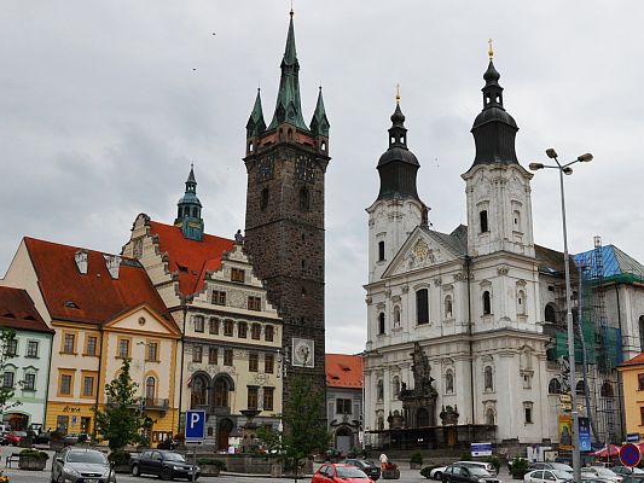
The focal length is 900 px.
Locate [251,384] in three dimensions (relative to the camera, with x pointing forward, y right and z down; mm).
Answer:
(72972, -5613, 11526)

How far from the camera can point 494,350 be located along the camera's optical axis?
74207 millimetres

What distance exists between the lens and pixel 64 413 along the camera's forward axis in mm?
61848

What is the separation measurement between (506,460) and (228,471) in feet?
91.1

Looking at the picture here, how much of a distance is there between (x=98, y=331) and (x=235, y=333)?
1195 cm

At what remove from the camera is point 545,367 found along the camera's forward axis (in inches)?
2981

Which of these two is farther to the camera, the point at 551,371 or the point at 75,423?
the point at 551,371

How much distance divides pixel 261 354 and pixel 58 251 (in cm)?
1790

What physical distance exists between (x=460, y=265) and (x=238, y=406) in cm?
2284

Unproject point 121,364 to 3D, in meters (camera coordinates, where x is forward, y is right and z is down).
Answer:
(65.06, -14.21, 8.72)

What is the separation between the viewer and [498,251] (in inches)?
2984

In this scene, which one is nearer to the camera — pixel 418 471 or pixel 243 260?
pixel 418 471

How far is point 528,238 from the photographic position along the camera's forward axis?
7846cm

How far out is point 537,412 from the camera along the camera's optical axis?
7348cm

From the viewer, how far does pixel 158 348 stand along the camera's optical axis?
67702mm

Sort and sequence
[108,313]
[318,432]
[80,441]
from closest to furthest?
[318,432]
[80,441]
[108,313]

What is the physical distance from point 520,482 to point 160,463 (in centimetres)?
2019

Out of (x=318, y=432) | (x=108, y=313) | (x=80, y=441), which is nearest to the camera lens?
(x=318, y=432)

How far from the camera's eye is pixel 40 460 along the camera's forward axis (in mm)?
39834

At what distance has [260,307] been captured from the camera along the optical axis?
7595 cm

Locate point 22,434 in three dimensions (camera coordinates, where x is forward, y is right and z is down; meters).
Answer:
(54.80, -17.76, 11.46)

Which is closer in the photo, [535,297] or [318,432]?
[318,432]

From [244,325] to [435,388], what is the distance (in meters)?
17.7
